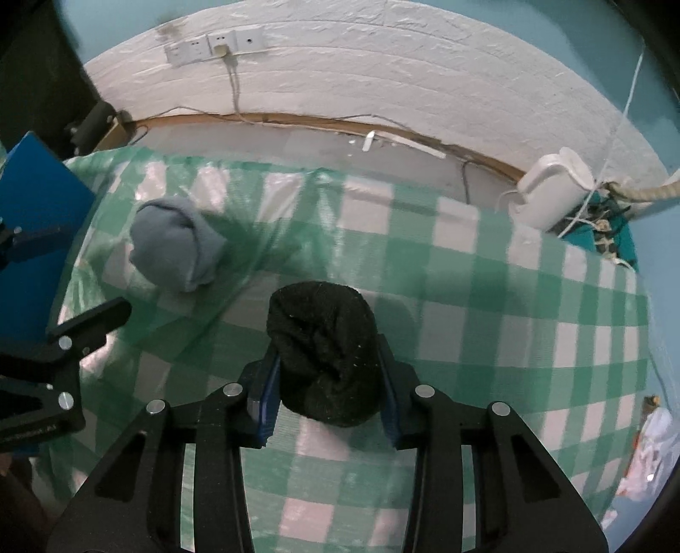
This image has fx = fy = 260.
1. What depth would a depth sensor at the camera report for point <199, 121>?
71.3 cm.
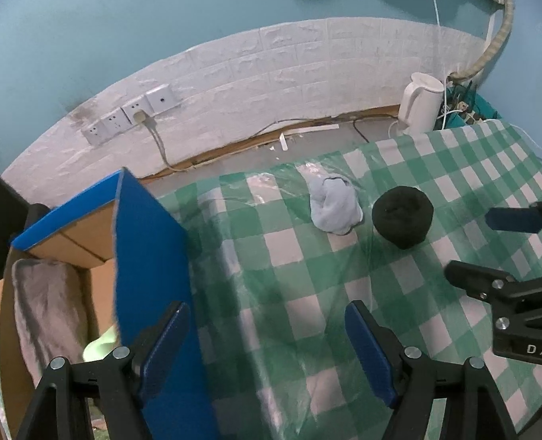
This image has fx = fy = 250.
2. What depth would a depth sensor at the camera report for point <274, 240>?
23.2 cm.
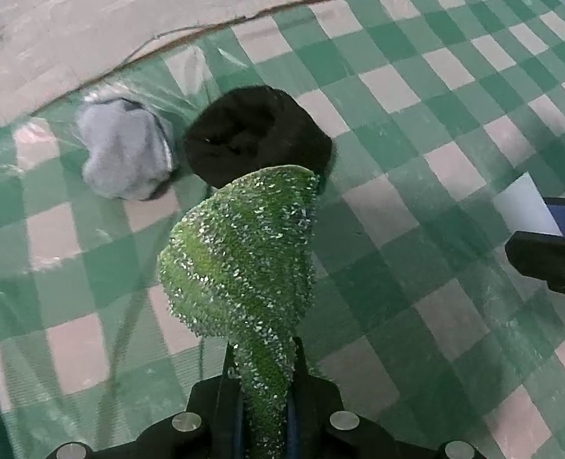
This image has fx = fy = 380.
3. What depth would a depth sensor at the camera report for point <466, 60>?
24.9 cm.
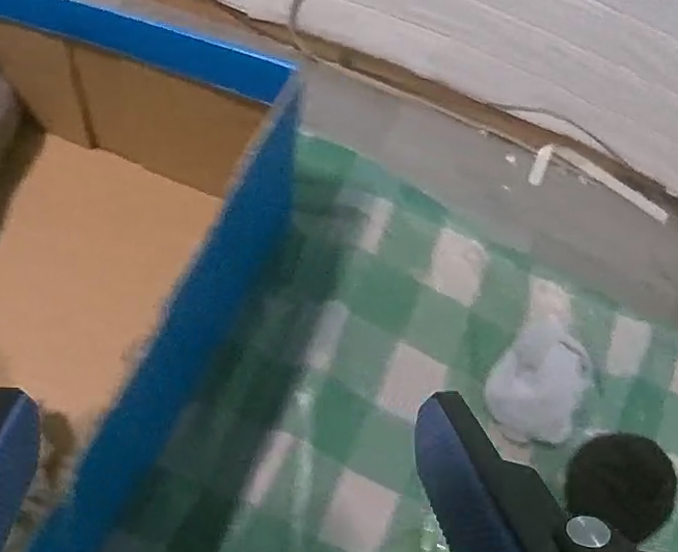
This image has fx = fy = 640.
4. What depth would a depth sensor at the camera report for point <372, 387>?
30.1 cm.
